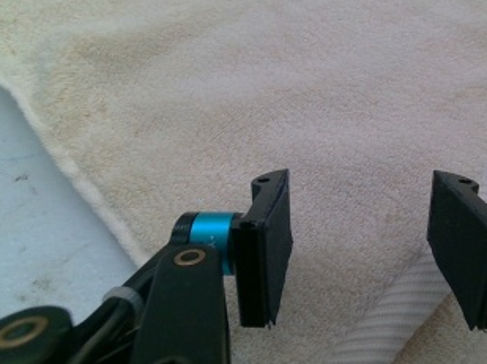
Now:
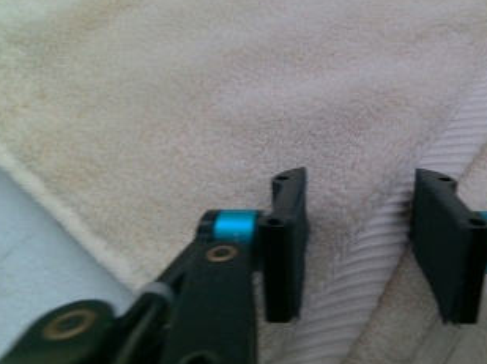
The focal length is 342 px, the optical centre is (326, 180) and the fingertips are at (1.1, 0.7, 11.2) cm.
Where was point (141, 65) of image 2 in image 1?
[195, 91]
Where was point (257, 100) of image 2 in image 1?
[302, 141]
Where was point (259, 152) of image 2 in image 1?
[297, 190]
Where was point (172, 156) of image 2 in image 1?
[215, 182]
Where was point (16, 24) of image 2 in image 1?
[87, 37]
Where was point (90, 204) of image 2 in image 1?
[141, 220]
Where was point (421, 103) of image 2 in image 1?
[455, 166]
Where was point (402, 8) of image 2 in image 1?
[444, 66]
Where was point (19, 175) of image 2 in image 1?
[79, 183]
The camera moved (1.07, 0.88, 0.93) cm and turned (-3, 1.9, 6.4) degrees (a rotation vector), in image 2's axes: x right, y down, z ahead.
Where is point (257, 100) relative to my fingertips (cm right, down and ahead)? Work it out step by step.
In image 1: (302, 141)
Lens distortion: small
Corrected for the turn = (302, 141) rotated by (3, -1.9, -6.4) degrees = (285, 126)
Parallax in x = 285 - 257 = 28 px
Pixels from centre = 285 - 326 = -41 px
Depth = (focal length * move right - pixels from centre * move ahead) / parallax = (342 * 1.07 - (-41) * 0.93) / 28 = (365.94 - (-38.13)) / 28 = 404.07 / 28 = 14.4 cm
Right of the camera = (x - centre x) * depth / focal length = (257 - 326) * 14.4 / 342 = -2.9 cm
Down from the camera = (y - centre y) * depth / focal length = (100 - 180) * 14.4 / 342 = -3.4 cm
From the fingertips = (right, down, depth) - fingertips = (-2.9, -3.4, 14.4) - (1.1, 0.7, 11.2) = (-4.0, -4.1, 3.2) cm
Between the fingers? no
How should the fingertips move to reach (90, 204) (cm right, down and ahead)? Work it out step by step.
In image 1: (141, 220)
Lens distortion: small
Corrected for the turn = (141, 220) rotated by (3, -1.9, -6.4) degrees = (132, 224)
Parallax in x = 132 - 90 = 42 px
Pixels from centre = 132 - 326 = -194 px
Depth = (focal length * move right - pixels from centre * move ahead) / parallax = (342 * 1.07 - (-194) * 0.93) / 42 = (365.94 - (-180.42)) / 42 = 546.36 / 42 = 13.0 cm
Right of the camera = (x - centre x) * depth / focal length = (90 - 326) * 13.0 / 342 = -9.0 cm
Down from the camera = (y - centre y) * depth / focal length = (204 - 180) * 13.0 / 342 = 0.9 cm
From the fingertips = (right, down, depth) - fingertips = (-9.0, 0.9, 13.0) - (1.1, 0.7, 11.2) = (-10.1, 0.2, 1.8) cm
Between the fingers? no
